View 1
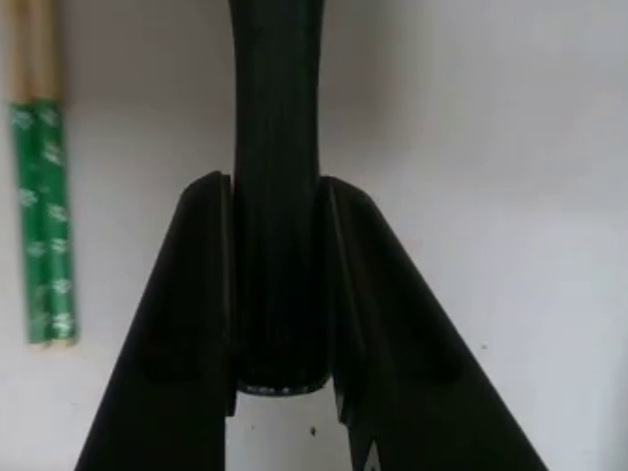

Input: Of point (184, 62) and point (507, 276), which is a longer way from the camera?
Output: point (507, 276)
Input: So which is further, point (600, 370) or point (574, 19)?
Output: point (600, 370)
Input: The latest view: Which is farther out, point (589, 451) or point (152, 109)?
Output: point (589, 451)
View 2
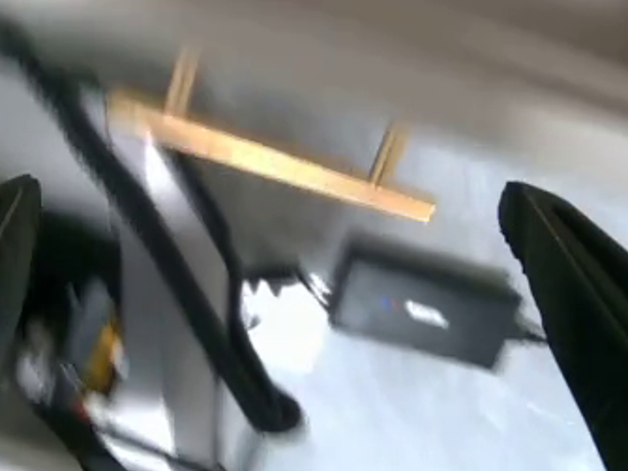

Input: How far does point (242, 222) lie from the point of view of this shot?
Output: 73.8cm
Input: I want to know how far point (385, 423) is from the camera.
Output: 82.8cm
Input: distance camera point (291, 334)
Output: 78.2cm
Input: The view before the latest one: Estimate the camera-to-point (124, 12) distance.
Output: 15.4cm
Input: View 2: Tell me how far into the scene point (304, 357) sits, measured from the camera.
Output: 79.3cm
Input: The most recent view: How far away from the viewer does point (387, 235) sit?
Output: 75.3cm
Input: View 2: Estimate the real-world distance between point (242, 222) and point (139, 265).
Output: 27.9cm
